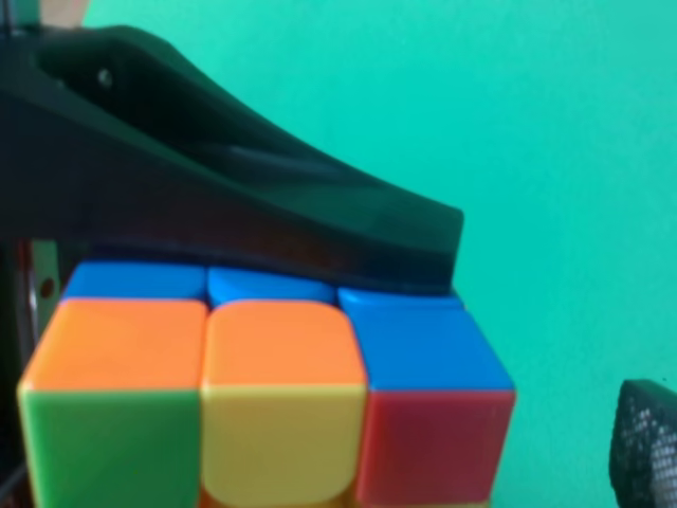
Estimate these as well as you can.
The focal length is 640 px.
Compute the depth of the spot at pixel (270, 26) in camera coordinates.
Answer: Roughly 496 mm from the viewpoint.
Range to the spot at pixel (400, 149)?
Answer: 420 mm.
Guess how far the spot at pixel (482, 295) is from the lens.
Answer: Looks like 381 mm.
